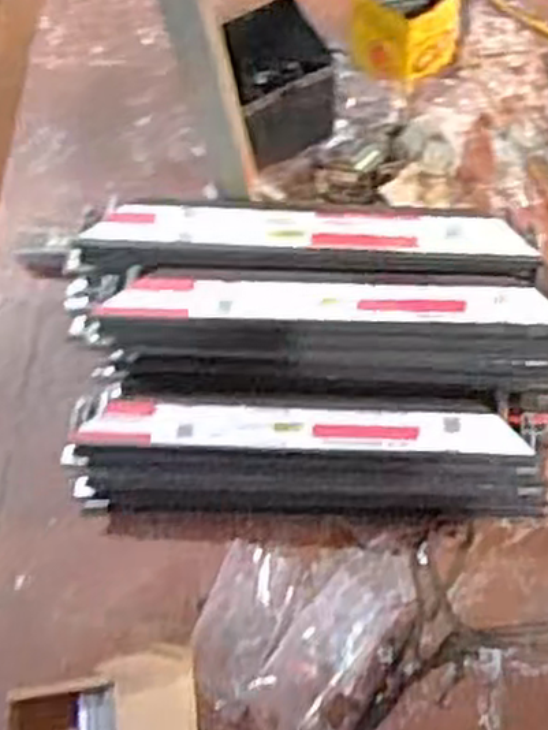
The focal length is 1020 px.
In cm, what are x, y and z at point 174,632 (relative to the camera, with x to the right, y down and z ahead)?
(-11.3, 31.1, 122.2)

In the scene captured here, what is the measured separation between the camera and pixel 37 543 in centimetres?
129.6

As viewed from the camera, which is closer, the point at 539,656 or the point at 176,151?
the point at 539,656

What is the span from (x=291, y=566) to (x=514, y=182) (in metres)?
0.603

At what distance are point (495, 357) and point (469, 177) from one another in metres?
0.361

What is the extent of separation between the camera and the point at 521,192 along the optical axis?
137.7 cm

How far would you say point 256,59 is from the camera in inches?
56.76

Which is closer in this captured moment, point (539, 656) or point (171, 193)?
point (539, 656)

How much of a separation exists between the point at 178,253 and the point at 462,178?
17.12 inches

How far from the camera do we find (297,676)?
1.180 metres

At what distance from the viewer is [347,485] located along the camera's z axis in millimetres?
1193

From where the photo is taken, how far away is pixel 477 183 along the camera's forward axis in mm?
1382

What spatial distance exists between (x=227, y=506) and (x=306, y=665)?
206mm

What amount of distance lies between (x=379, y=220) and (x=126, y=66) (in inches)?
23.72

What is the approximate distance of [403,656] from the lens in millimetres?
1176

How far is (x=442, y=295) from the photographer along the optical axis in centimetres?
111.2

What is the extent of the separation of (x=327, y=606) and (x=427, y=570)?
125mm

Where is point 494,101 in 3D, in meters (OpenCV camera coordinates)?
(0.319, -0.381, 1.442)

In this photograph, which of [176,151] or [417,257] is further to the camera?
[176,151]

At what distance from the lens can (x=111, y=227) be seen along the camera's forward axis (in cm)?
120.0

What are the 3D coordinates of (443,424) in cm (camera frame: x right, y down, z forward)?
(19.3, 6.6, 114.0)
